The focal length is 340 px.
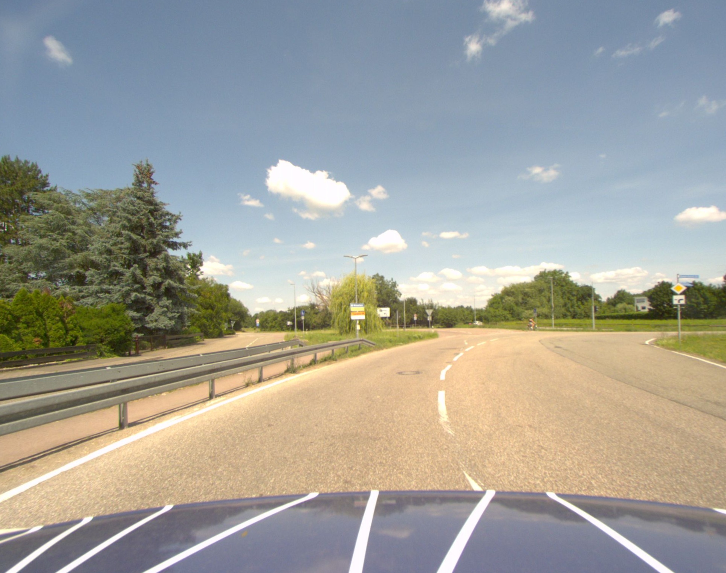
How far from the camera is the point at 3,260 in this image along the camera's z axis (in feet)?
97.1

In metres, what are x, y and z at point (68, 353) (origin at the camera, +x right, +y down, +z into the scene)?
(-11.70, 2.75, 13.97)

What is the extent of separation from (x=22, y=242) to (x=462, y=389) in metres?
41.0

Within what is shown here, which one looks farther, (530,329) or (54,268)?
(530,329)

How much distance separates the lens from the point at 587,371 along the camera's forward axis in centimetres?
976

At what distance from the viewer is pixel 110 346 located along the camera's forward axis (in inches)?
645

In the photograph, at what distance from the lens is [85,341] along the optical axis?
15.4 m

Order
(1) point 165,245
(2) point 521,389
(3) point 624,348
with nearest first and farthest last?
(2) point 521,389
(3) point 624,348
(1) point 165,245

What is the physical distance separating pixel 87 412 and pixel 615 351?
1870 centimetres

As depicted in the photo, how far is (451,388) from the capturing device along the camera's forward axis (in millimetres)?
7950

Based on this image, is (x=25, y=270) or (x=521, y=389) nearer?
(x=521, y=389)

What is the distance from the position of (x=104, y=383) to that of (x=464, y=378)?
818 centimetres

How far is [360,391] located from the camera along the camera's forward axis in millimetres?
7844

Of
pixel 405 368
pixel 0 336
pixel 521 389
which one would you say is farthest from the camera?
pixel 0 336

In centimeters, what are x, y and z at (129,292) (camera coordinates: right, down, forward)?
(-1603, 52, 2435)

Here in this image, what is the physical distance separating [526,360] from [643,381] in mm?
4826

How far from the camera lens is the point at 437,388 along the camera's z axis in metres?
8.16

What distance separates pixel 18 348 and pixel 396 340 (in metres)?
20.8

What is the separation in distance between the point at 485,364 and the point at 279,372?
7.37 metres

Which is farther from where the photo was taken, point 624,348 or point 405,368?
point 624,348

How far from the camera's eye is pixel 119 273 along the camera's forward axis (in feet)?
85.5

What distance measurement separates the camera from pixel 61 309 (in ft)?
49.7

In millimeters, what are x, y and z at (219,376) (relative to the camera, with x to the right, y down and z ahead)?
(-2875, 1828, 6876)
